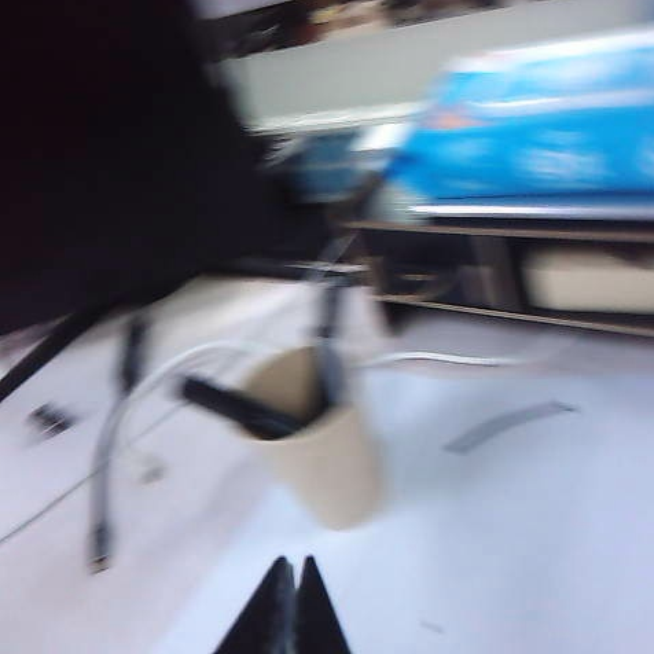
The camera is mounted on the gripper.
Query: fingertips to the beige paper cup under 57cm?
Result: yep
